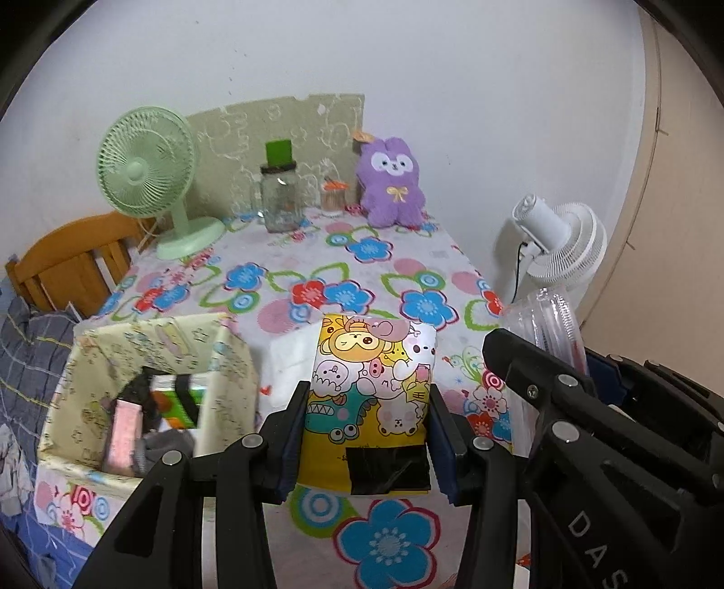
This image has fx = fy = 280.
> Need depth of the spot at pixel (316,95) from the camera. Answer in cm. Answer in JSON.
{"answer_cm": 46.3}
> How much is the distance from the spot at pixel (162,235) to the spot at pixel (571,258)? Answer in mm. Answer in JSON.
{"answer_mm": 996}
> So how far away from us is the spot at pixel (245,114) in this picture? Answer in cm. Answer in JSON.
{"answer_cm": 45.8}
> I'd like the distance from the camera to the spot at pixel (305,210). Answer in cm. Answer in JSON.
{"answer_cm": 62.4}
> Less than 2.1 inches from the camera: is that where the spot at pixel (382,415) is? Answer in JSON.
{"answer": false}
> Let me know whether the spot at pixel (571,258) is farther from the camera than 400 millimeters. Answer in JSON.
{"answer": true}
